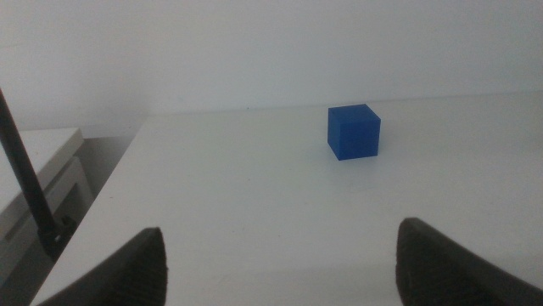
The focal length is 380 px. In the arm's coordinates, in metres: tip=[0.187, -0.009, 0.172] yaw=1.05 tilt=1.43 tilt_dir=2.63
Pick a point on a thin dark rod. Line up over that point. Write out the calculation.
Thin dark rod: at (30, 191)
Where the gripper would land: below the picture
Gap right in the picture: about -0.294 m
Gap up in the picture: about 0.287 m
Picture right, in the arm's axes = (cos(yaw), sin(yaw)) = (cos(1.05), sin(1.05)) = (0.498, 0.867)
Picture up, in the arm's axes = (-sin(yaw), cos(yaw)) = (-0.867, 0.498)
Move = gap right * picture right + gap up * picture up = -0.294 * (0.498, 0.867) + 0.287 * (-0.867, 0.498) = (-0.395, -0.112) m
Target = tip + move = (0.187, -0.009) + (-0.395, -0.112) = (-0.208, -0.121) m
Length of the move = sqrt((-0.395)^2 + (-0.112)^2) = 0.411 m
Lined up before moving (within 0.02 m)? 0.411 >= 0.02, so no
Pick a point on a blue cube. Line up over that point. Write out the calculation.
Blue cube: at (354, 132)
Where the gripper would land: below the picture
Gap right in the picture: about 0.091 m
Gap up in the picture: about 0.329 m
Picture right, in the arm's axes = (cos(yaw), sin(yaw)) = (cos(1.05), sin(1.05)) = (0.498, 0.867)
Picture up, in the arm's axes = (-sin(yaw), cos(yaw)) = (-0.867, 0.498)
Move = gap right * picture right + gap up * picture up = 0.091 * (0.498, 0.867) + 0.329 * (-0.867, 0.498) = (-0.240, 0.243) m
Target = tip + move = (0.187, -0.009) + (-0.240, 0.243) = (-0.053, 0.234) m
Length of the move = sqrt((-0.240)^2 + 0.243^2) = 0.342 m
Lined up before moving (within 0.02 m)? 0.342 >= 0.02, so no
